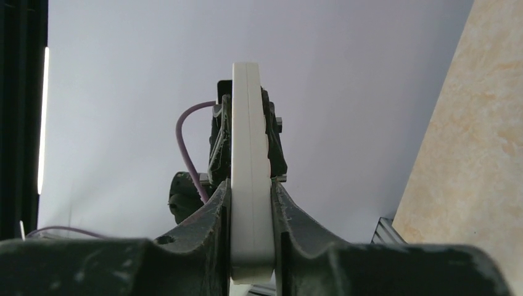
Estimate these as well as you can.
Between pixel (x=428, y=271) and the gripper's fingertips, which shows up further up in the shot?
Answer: The gripper's fingertips.
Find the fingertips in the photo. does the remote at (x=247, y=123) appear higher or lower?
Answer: Higher.
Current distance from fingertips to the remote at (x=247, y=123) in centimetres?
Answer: Approx. 3.8 centimeters.
